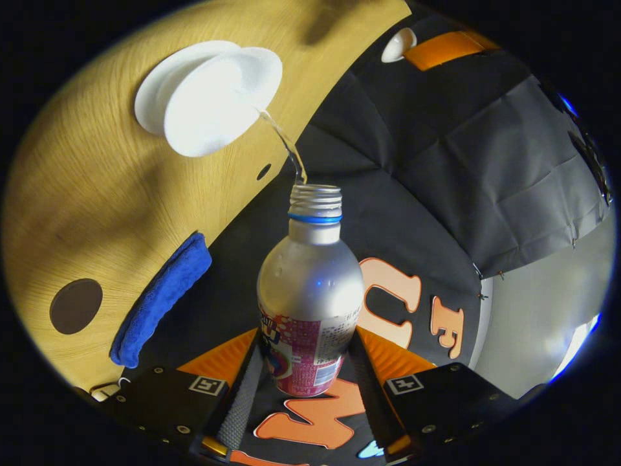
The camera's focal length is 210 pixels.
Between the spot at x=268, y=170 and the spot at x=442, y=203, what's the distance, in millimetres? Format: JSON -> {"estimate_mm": 780}
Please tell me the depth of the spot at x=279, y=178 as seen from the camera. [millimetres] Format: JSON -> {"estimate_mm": 715}
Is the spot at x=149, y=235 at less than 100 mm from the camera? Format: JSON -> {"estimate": false}
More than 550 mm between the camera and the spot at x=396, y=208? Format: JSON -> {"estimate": true}
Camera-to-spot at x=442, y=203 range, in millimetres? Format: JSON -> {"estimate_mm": 823}
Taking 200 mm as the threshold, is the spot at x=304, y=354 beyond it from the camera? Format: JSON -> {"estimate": false}
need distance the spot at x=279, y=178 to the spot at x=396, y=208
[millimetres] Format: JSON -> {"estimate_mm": 483}
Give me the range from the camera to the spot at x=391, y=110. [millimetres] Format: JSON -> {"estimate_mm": 600}
